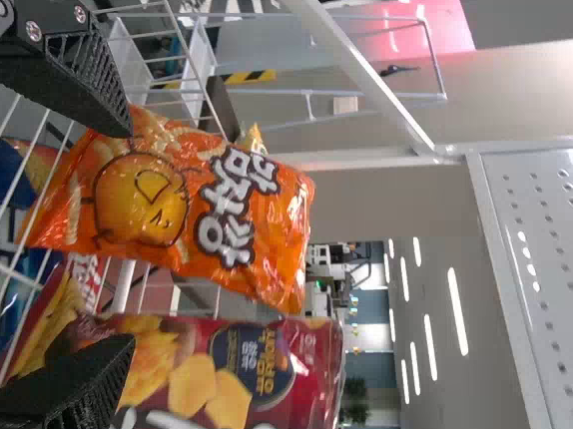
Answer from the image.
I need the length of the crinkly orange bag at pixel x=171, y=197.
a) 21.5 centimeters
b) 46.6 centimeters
a
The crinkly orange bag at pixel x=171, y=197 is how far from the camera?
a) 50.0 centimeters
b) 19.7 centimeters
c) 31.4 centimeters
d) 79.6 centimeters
c
